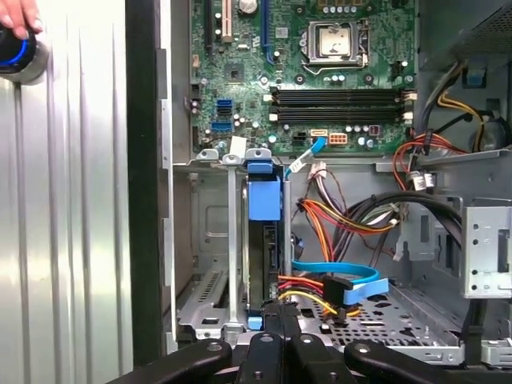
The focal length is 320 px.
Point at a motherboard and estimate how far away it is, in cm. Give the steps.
Pixel: (289, 74)
Endpoints: (191, 77), (414, 77)
Span in the image = 414 - 191 = 223 px
Physical span ≈ 24.7 cm
Depth = focal length × physical span / span in the image = 320 × 24.7 / 223 = 35.4 cm
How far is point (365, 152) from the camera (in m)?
0.353
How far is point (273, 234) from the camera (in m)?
0.221
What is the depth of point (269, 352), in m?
0.104
